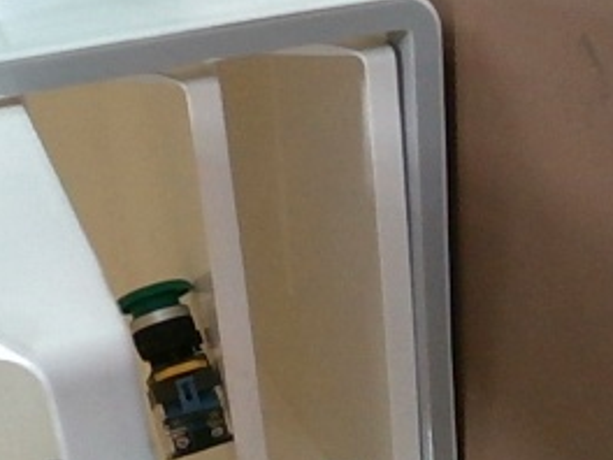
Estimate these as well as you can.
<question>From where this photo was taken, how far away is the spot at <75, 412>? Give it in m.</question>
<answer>Roughly 0.119 m.</answer>
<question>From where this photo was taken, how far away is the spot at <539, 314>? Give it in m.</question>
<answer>Roughly 0.304 m.</answer>
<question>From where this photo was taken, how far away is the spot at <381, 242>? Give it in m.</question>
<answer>Roughly 0.354 m.</answer>
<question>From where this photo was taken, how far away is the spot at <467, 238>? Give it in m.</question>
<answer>Roughly 0.342 m.</answer>
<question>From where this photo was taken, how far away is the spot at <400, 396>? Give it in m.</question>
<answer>Roughly 0.379 m.</answer>
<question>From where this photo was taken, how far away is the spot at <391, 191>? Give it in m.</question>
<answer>Roughly 0.344 m.</answer>
